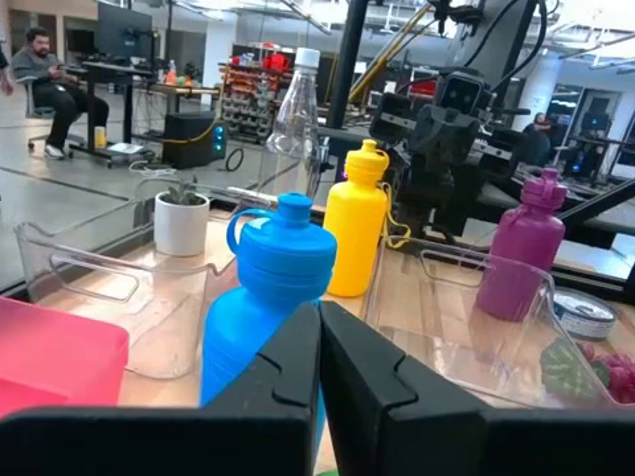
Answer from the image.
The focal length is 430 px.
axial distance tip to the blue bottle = 8cm
